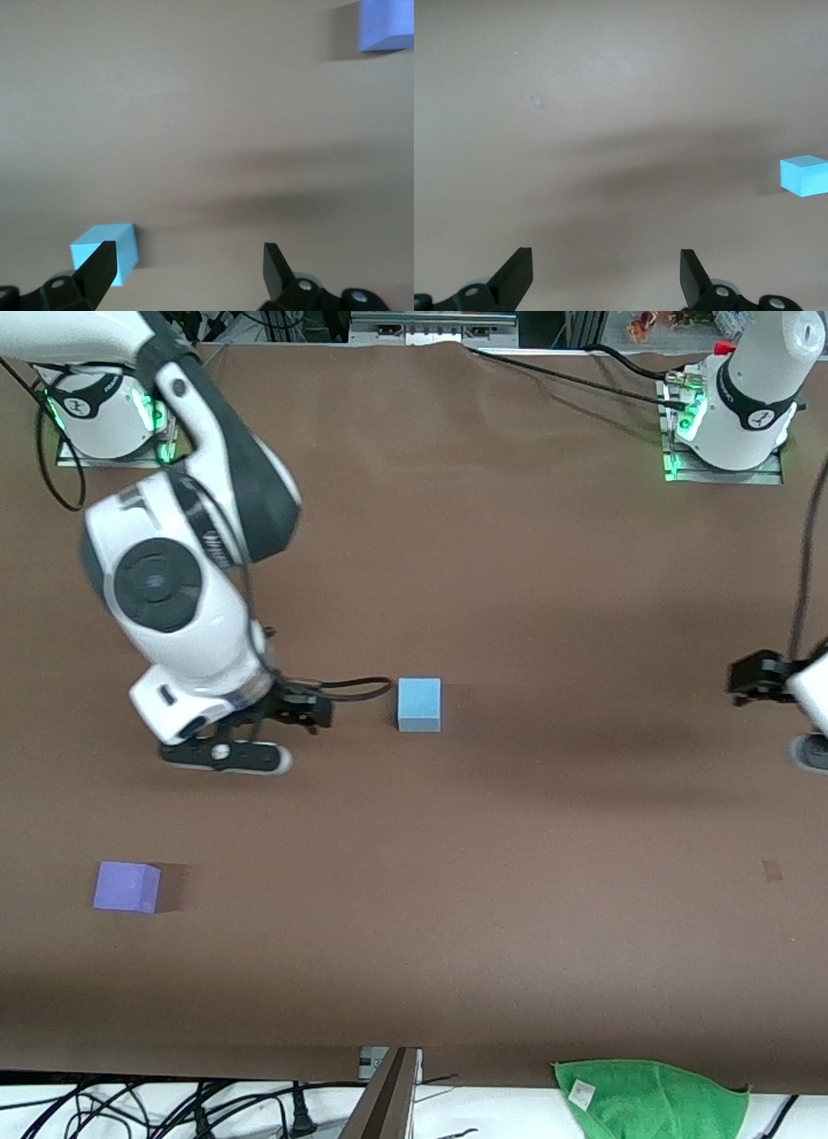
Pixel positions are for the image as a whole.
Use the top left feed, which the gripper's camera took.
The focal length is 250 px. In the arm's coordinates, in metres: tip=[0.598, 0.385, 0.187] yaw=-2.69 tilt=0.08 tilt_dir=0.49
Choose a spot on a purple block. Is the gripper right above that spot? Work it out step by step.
Purple block: pixel (387, 24)
Spot straight below the gripper: (210, 182)
Offset right in the image ≈ 0.190 m
Offset up in the image ≈ 0.181 m
Image right, in the arm's axes = (cos(yaw), sin(yaw)) = (cos(-2.69), sin(-2.69)) = (-0.900, -0.436)
Image up, in the arm's axes = (-sin(yaw), cos(yaw)) = (0.436, -0.900)
Move = offset right * image right + offset up * image up = 0.190 * (-0.900, -0.436) + 0.181 * (0.436, -0.900) = (-0.092, -0.246) m
Goal = tip + move = (0.598, 0.385) + (-0.092, -0.246) = (0.506, 0.139) m
Length of the move = sqrt((-0.092)^2 + (-0.246)^2) = 0.263 m
Lined up (within 0.02 m)? 0.263 >= 0.02, so no
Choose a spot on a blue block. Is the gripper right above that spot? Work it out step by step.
Blue block: pixel (127, 248)
Spot straight below the gripper: (210, 182)
Offset right in the image ≈ -0.117 m
Offset up in the image ≈ -0.087 m
Image right, in the arm's axes = (cos(yaw), sin(yaw)) = (cos(-2.69), sin(-2.69)) = (-0.900, -0.436)
Image up, in the arm's axes = (-sin(yaw), cos(yaw)) = (0.436, -0.900)
Move = offset right * image right + offset up * image up = -0.117 * (-0.900, -0.436) + (-0.087) * (0.436, -0.900) = (0.067, 0.129) m
Goal = tip + move = (0.598, 0.385) + (0.067, 0.129) = (0.665, 0.514) m
Length of the move = sqrt(0.067^2 + 0.129^2) = 0.145 m
Lined up (within 0.02 m)? 0.145 >= 0.02, so no
